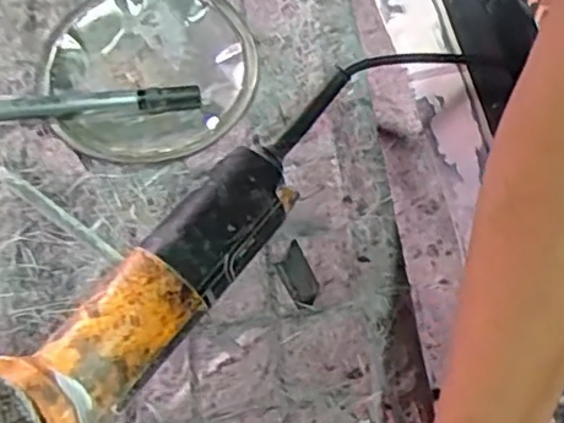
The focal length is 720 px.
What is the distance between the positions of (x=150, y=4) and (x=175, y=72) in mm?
60

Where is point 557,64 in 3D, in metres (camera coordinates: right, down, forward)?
(0.103, -0.055, 0.263)

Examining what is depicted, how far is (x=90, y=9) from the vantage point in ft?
1.759

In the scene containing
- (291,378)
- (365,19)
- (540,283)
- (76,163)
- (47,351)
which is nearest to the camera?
(540,283)

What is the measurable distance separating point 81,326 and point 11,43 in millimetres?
262

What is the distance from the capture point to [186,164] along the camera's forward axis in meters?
0.493

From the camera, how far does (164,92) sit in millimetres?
499

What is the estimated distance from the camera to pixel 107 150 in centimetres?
49.5

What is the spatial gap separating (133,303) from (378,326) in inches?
5.82

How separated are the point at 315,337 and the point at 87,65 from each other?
0.864 feet

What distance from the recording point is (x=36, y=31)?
55.2cm

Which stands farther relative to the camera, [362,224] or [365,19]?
[365,19]

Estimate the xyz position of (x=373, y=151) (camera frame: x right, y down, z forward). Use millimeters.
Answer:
(63, -41, 490)

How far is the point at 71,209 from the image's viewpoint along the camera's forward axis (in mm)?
493

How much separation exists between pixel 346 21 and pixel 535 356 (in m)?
0.329

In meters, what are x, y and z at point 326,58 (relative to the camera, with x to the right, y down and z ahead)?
(0.033, -0.113, 0.525)

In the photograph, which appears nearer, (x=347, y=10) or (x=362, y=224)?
(x=362, y=224)

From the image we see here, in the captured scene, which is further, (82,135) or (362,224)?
(82,135)

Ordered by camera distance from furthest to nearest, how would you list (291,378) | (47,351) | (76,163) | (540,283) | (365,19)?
(365,19)
(76,163)
(291,378)
(47,351)
(540,283)

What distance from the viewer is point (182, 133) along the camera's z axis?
497 mm

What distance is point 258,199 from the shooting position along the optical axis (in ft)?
1.380

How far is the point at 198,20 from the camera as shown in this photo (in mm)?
534

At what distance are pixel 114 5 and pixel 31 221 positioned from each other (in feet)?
0.556
